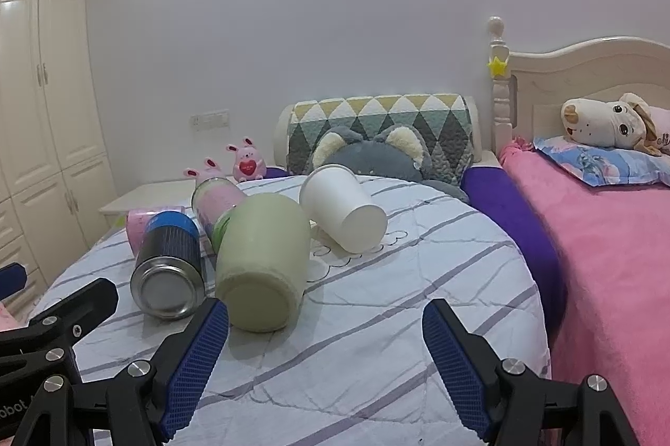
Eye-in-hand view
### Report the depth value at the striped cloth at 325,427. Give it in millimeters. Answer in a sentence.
The range from the camera to the striped cloth at 325,427 is 145 millimeters.

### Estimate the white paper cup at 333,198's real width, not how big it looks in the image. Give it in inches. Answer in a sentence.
The white paper cup at 333,198 has a width of 2.2 inches.

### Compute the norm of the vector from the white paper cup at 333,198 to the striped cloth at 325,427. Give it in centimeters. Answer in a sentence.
A string stretched from the white paper cup at 333,198 to the striped cloth at 325,427 would measure 21.1 centimeters.

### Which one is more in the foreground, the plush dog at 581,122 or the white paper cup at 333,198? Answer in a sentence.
Between the white paper cup at 333,198 and the plush dog at 581,122, the nearer to the camera turns out to be the white paper cup.

